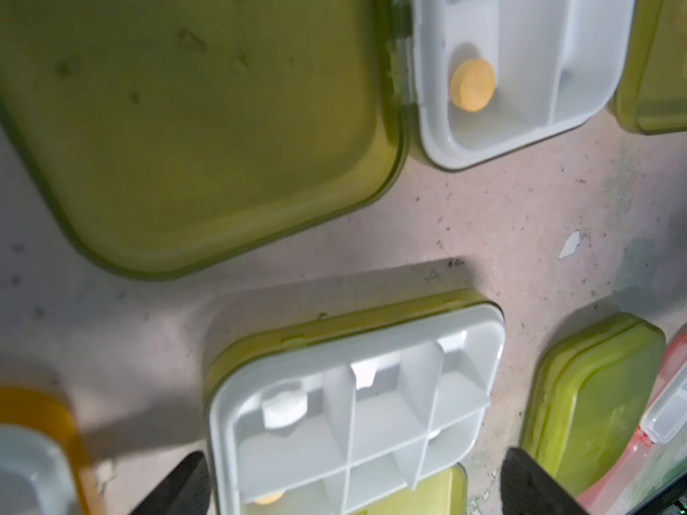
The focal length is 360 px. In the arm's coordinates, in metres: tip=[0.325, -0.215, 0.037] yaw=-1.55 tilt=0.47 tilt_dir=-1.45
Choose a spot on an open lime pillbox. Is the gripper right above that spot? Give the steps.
Open lime pillbox: pixel (352, 406)
Going straight down, the gripper lands at: (341, 429)
Offset right in the picture ~ 0.003 m
Offset up in the picture ~ 0.007 m
Picture right, in the arm's axes = (cos(yaw), sin(yaw)) = (cos(-1.55), sin(-1.55)) = (0.021, -1.000)
Picture up, in the arm's axes = (-sin(yaw), cos(yaw)) = (1.000, 0.021)
Move = offset right * picture right + offset up * picture up = 0.003 * (0.021, -1.000) + 0.007 * (1.000, 0.021) = (0.007, -0.003) m
New position = tip + move = (0.325, -0.215) + (0.007, -0.003) = (0.332, -0.218) m
Length of the move = sqrt(0.007**2 + (-0.003)**2) = 0.008 m
Lined up (within 0.02 m)? 0.008 < 0.02, so yes
